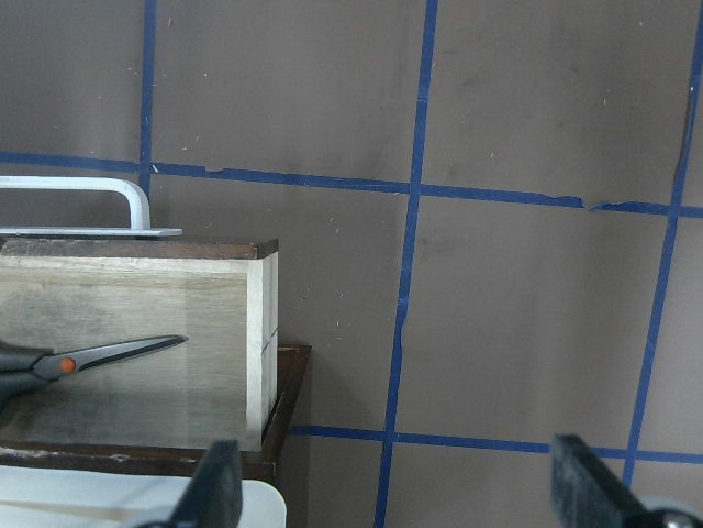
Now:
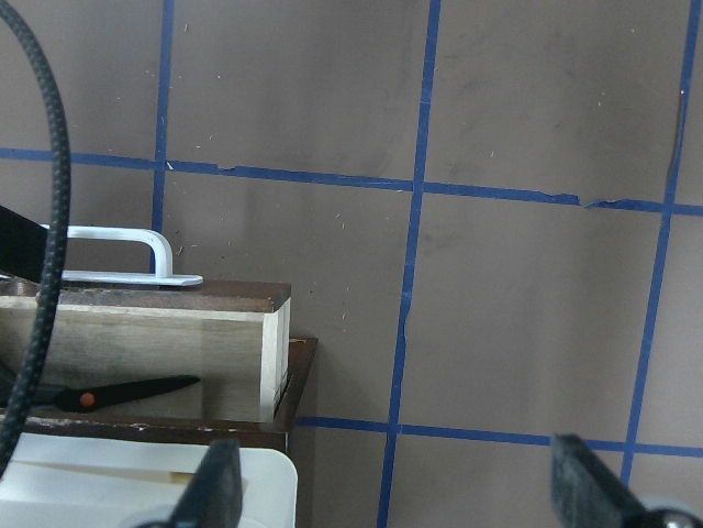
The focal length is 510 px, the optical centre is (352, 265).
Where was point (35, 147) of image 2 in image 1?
[14, 149]
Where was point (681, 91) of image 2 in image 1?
[691, 88]
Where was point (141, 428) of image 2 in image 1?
[120, 459]
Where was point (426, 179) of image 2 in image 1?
[423, 181]
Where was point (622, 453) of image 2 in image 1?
[623, 460]
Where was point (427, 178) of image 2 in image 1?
[424, 180]
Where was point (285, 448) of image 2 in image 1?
[273, 479]
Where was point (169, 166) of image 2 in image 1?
[154, 169]
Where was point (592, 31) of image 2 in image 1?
[598, 24]
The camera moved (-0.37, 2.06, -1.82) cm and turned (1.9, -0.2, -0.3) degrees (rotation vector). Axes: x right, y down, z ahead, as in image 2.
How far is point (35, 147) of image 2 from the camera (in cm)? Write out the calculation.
Same point in image 1: (14, 149)
Lens distortion: small
With the camera's turn undone = (14, 149) rotated by (-1.9, 0.2, 0.3) degrees = (19, 165)
Shift in y = 165 - 147 = 18 px
Pixels from centre = 165 - 265 = -100 px
Depth = (focal length * move down - pixels from centre * move ahead) / shift = (510 * 2.06 - (-100) * (-1.82)) / 18 = (1050.6 - 182) / 18 = 868.6 / 18 = 48.3 cm
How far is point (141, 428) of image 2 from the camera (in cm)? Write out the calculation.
Same point in image 1: (120, 459)
Lens distortion: small
With the camera's turn undone = (120, 459) rotated by (-1.9, 0.2, 0.3) degrees = (118, 477)
Shift in y = 477 - 428 = 49 px
Pixels from centre = 477 - 265 = 212 px
Depth = (focal length * move down - pixels from centre * move ahead) / shift = (510 * 2.06 - 212 * (-1.82)) / 49 = (1050.6 - (-385.84)) / 49 = 1436.44 / 49 = 29.3 cm
